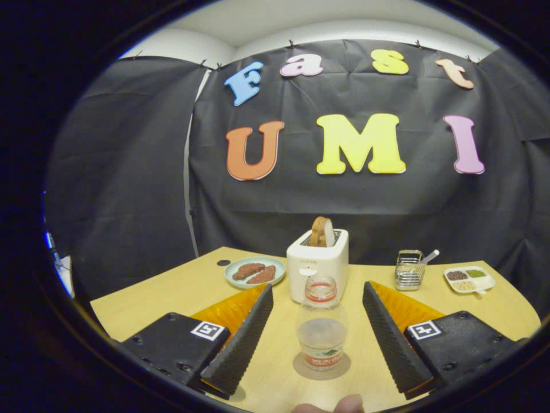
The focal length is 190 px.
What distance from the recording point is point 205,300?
0.440 metres

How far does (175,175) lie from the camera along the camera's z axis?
1.007 meters

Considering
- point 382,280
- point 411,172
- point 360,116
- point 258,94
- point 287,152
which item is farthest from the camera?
point 258,94

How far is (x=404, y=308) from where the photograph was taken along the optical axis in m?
0.078

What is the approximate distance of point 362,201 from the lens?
623 millimetres

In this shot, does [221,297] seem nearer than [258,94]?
Yes

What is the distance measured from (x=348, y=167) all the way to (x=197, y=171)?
84.8cm

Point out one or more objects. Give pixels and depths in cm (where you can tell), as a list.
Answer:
- white toaster [317, 263]: 37.9 cm
- bottle [321, 327]
- square black-and-white marker [207, 330]: 6.9 cm
- small wire basket [410, 271]
- yellow wooden table [173, 292]: 47.9 cm
- pale green plate [255, 272]: 58.6 cm

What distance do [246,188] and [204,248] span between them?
1.722 ft

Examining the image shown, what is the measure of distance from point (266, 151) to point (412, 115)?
0.665 m

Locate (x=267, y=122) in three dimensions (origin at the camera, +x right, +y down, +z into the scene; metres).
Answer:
(-0.059, -0.471, 0.844)

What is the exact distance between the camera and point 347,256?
483 mm

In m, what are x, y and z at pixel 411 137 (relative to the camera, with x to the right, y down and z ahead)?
(0.491, -0.314, 0.526)

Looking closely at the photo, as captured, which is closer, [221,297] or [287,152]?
[221,297]

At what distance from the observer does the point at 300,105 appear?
75.6cm

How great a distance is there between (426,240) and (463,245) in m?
0.182

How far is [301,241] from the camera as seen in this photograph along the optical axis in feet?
1.577

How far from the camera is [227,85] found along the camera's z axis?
1.023m
